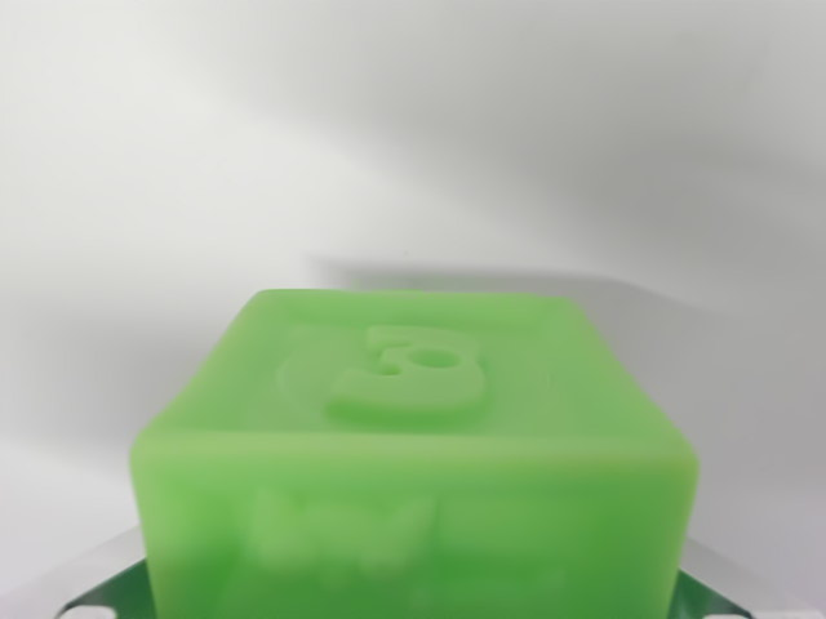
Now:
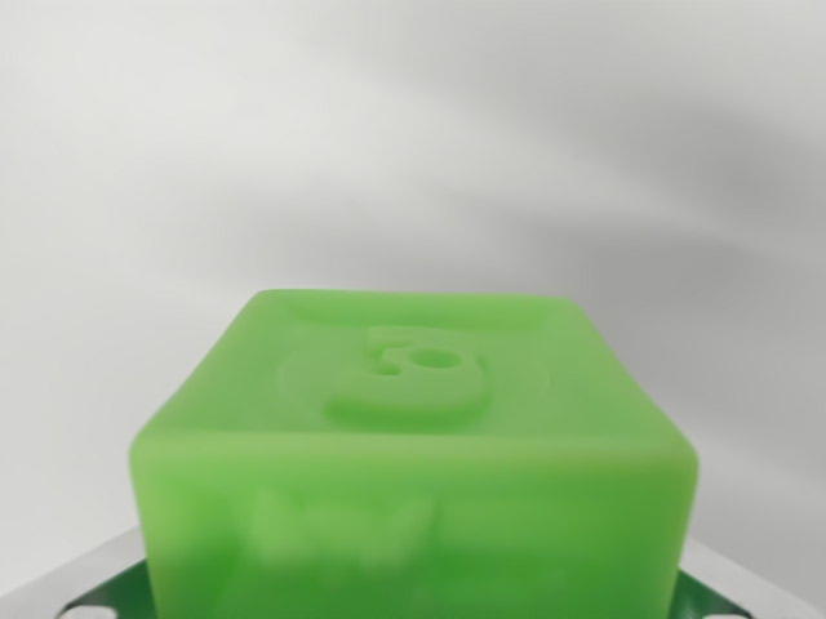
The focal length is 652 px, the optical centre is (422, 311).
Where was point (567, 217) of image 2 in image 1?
[800, 325]
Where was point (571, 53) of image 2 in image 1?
out of view
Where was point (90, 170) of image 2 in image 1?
out of view
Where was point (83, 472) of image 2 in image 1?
out of view
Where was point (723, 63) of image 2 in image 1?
out of view
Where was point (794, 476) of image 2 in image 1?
out of view
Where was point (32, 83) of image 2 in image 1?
out of view
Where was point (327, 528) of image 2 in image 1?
moved
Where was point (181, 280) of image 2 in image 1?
[116, 405]
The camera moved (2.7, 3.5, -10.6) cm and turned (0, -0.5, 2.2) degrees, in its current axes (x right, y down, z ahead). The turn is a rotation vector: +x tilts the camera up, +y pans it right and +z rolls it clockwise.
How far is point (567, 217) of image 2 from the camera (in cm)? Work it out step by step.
In image 1: (800, 325)
Lens distortion: small
Without the rotation = (800, 325) rotated by (0, 0.5, -2.2) degrees = (808, 310)
Disparity in x = 808 - 567 = 241 px
Pixels from centre = 808 - 422 = 386 px
Depth = (focal length × move right - pixels from centre × move ahead) / disparity = (652 × 2.7 - 386 × (-10.6)) / 241 = (1760.4 - (-4091.6)) / 241 = 5852 / 241 = 24.3 cm
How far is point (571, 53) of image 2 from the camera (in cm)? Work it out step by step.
In image 1: out of view, so can't triangulate
Depth by eye ≈ 22.8 cm
